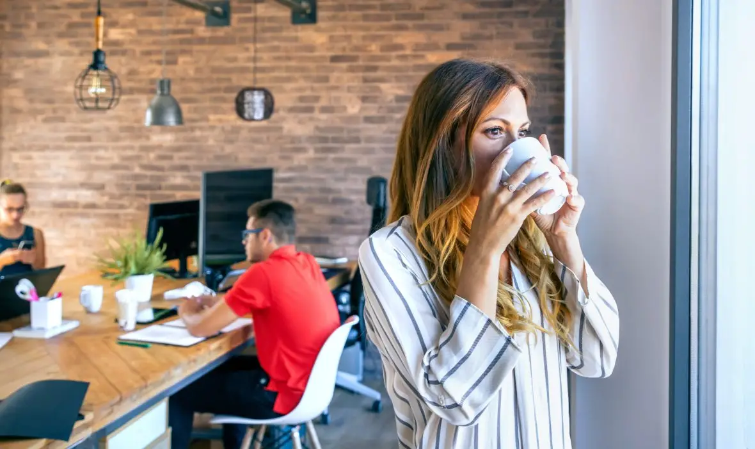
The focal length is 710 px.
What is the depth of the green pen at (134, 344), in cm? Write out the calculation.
Opposite edges: (116, 341), (151, 346)
Real span parallel to the image plane ≈ 12.2 cm
Span in pixels = √((151 − 116)² + (346 − 341)²) = 35 px
Distance = focal length × real span / span in pixels = 710 × 12.2 / 35 = 247.5 cm
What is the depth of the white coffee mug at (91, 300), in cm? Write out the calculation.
Opposite edges: (91, 284), (91, 313)
Real span parallel to the image plane ≈ 12.0 cm
Span in pixels = 313 − 284 = 29 px
Distance = focal length × real span / span in pixels = 710 × 12.0 / 29 = 293.8 cm
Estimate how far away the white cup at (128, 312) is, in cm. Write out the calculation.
Opposite edges: (125, 288), (130, 331)
Real span parallel to the image plane ≈ 16.3 cm
Span in pixels = √((130 − 125)² + (331 − 288)²) = 43 px
Distance = focal length × real span / span in pixels = 710 × 16.3 / 43 = 269.1 cm
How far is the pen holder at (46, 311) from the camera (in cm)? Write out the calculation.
Opposite edges: (46, 297), (46, 329)
Real span parallel to the image plane ≈ 12.0 cm
Span in pixels = 329 − 297 = 32 px
Distance = focal length × real span / span in pixels = 710 × 12.0 / 32 = 266.2 cm
